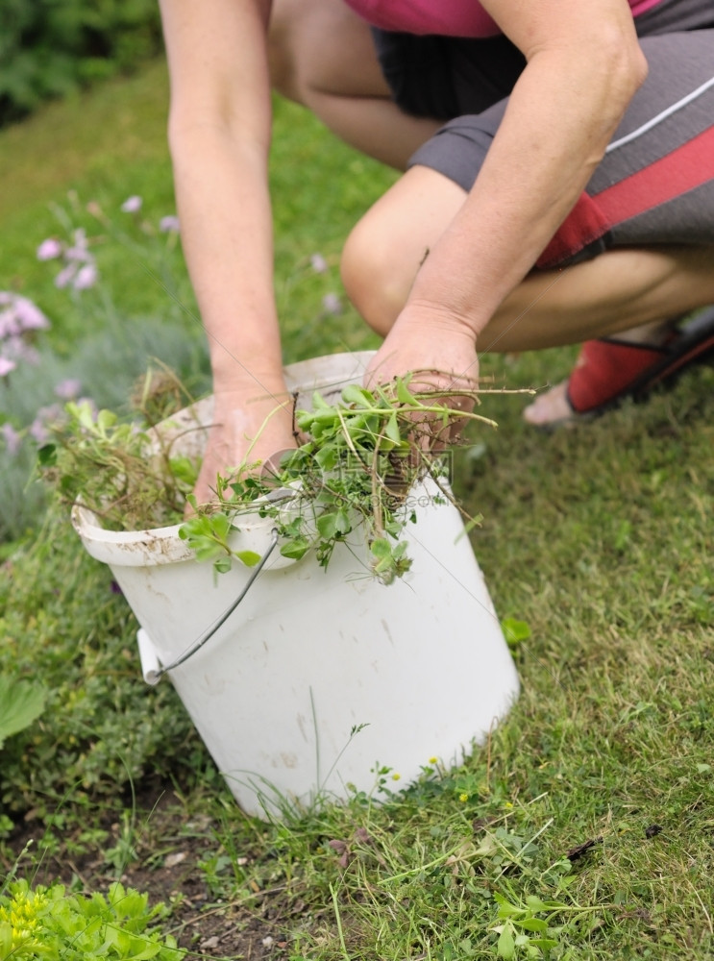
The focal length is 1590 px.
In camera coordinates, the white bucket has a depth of 116 centimetres.
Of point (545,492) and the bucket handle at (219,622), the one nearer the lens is the bucket handle at (219,622).
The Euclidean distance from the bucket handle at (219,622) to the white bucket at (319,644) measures 8 centimetres.
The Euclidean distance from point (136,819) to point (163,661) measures 18 centimetres.
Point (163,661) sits 122 centimetres from the camera.
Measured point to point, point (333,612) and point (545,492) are 45 centimetres apart.
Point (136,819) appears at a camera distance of 132 centimetres.
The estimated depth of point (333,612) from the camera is 115 centimetres.
